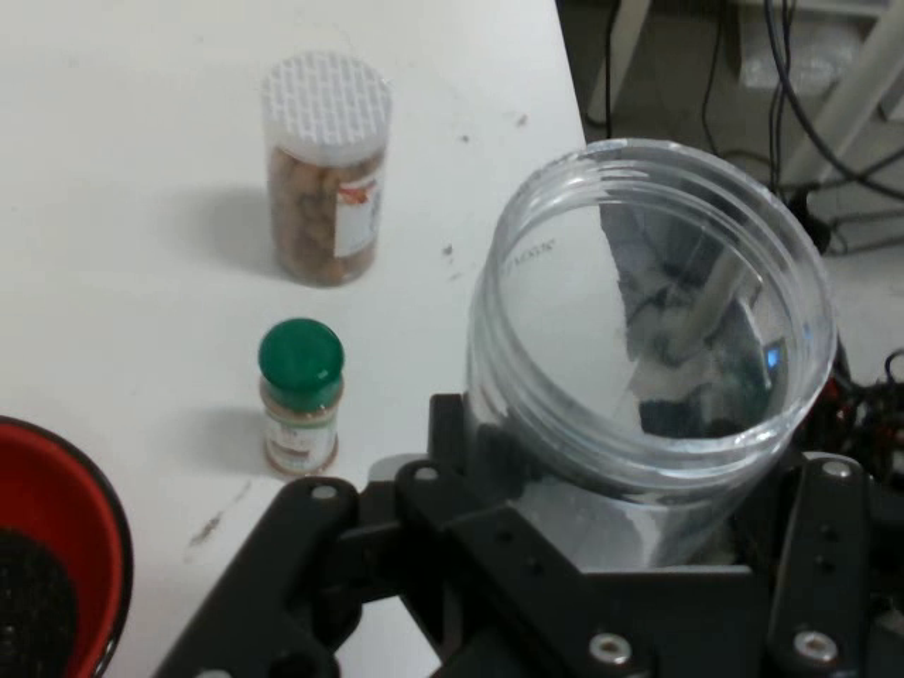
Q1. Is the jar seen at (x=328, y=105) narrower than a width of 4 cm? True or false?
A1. False

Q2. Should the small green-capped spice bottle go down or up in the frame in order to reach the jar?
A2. Up

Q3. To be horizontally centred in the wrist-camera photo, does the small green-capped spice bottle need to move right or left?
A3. Right

